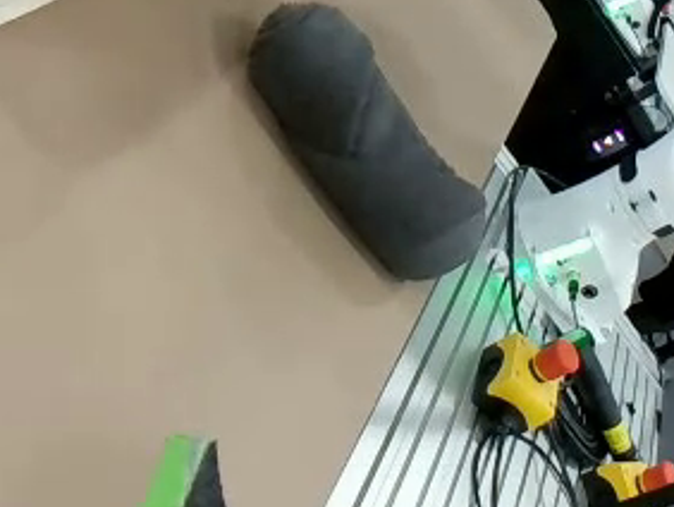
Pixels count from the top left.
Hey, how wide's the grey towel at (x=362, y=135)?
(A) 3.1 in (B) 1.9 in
(A) 3.1 in
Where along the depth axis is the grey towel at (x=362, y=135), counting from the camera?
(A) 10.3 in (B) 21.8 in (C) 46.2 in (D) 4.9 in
(B) 21.8 in
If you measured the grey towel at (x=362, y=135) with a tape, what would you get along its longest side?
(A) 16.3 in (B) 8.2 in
(B) 8.2 in
